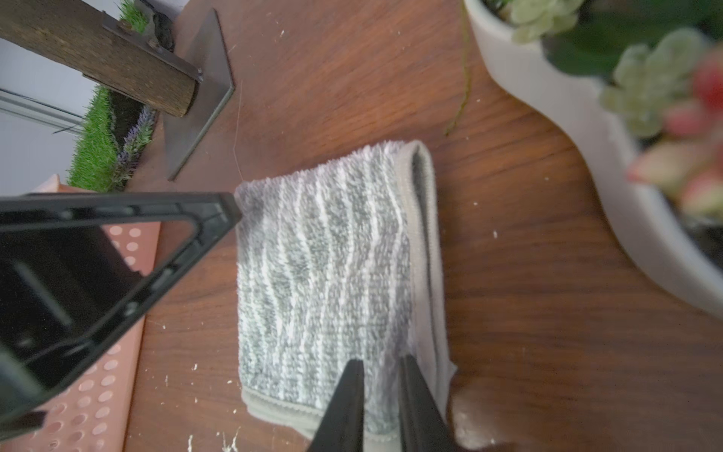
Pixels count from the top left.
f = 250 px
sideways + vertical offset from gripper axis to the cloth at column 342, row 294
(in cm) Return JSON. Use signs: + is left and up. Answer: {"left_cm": 1.3, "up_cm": 1.0}
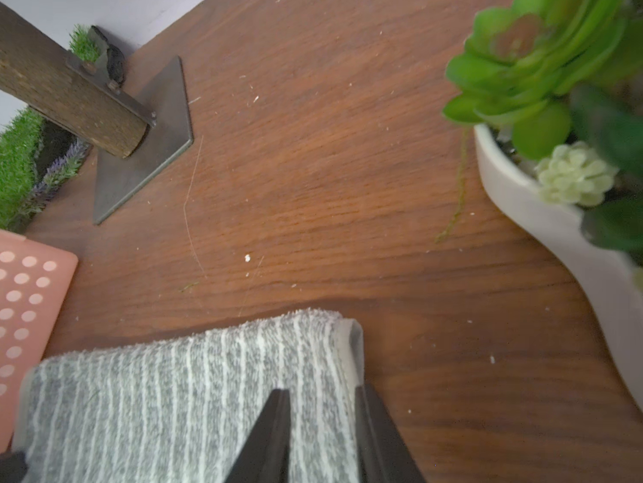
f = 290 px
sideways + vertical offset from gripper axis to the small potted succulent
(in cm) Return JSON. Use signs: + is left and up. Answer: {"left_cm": -7.4, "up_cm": 9.1}
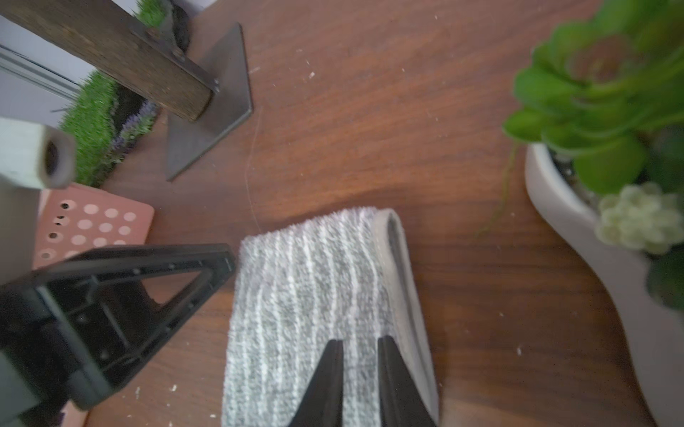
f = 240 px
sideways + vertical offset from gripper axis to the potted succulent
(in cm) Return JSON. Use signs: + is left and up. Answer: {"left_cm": -7.0, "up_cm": 8.7}
